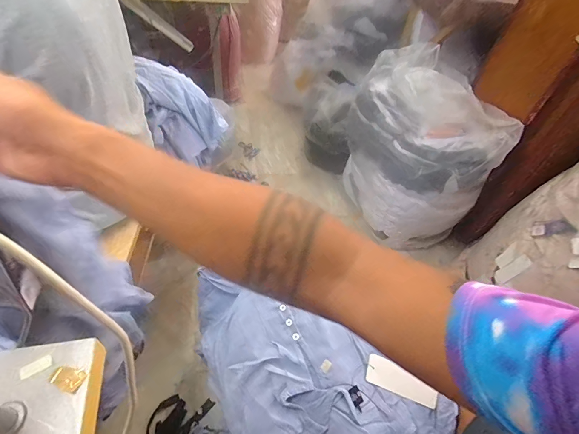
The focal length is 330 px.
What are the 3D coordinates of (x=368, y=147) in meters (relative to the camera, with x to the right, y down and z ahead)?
(0.312, -0.275, 1.300)

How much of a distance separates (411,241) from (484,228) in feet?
0.948

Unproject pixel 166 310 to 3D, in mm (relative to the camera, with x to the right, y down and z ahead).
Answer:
(-404, 308, 1080)

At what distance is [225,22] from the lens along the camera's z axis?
163.8 cm

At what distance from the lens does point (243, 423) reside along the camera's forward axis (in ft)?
1.604

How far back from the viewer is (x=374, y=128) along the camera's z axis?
1.259m

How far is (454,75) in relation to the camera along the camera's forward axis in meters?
1.193

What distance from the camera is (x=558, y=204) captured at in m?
0.972

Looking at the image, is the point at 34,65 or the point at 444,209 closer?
the point at 34,65

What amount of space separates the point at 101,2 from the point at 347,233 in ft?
2.117

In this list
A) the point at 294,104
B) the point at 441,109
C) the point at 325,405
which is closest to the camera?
the point at 325,405

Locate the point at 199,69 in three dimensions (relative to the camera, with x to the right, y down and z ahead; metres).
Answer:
(-0.484, -0.795, 1.771)

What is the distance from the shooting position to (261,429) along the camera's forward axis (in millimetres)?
477

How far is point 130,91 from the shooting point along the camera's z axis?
0.737 meters

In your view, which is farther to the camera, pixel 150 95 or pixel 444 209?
pixel 444 209

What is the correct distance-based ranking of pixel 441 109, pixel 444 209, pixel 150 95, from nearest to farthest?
pixel 150 95 → pixel 441 109 → pixel 444 209

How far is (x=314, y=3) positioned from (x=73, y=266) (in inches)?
72.68

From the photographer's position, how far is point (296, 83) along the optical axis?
2.024m

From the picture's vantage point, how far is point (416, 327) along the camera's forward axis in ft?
0.740

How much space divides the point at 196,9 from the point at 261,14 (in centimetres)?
78.8

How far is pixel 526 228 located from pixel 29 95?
1253 mm

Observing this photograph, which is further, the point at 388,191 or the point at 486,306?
the point at 388,191

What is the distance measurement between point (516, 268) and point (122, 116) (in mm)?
1178
